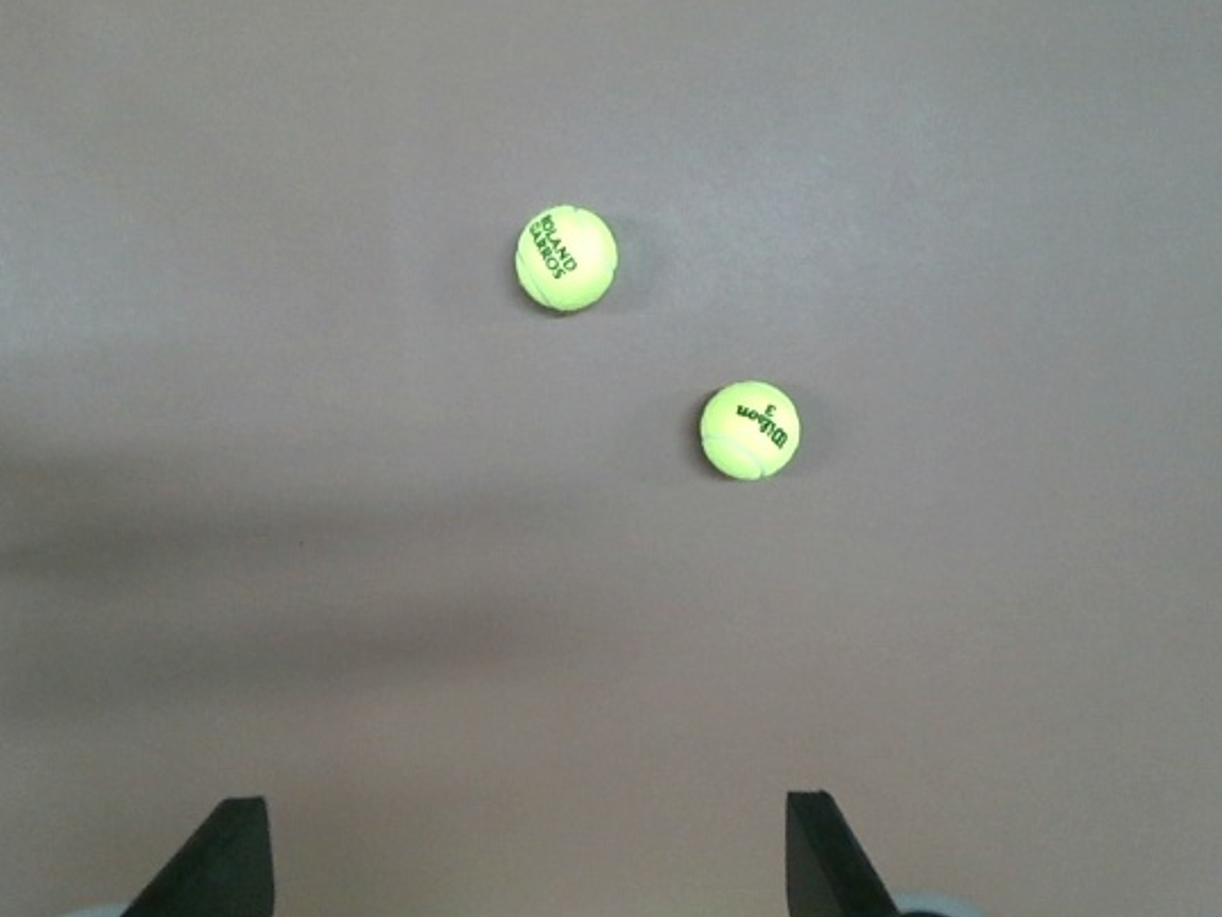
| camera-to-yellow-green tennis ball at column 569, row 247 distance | 0.566 m |
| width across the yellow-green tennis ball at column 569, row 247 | 0.066 m |
